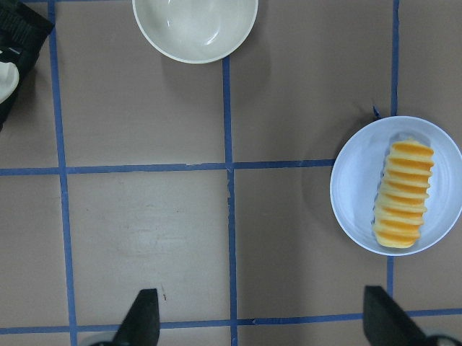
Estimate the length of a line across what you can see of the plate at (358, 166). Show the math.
True size ~ 20.1 cm
Edges: (395, 116), (395, 255)
Apparent size = 255 - 116 = 139 px
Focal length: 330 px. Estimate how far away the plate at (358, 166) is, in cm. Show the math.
Distance = focal length * true size / apparent size = 330 * 20.1 / 139 = 47.7 cm
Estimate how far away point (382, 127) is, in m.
0.475
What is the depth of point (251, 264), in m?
0.502
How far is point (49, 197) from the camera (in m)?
0.482
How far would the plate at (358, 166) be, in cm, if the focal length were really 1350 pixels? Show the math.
Distance = focal length * true size / apparent size = 1350 * 20.1 / 139 = 195.2 cm
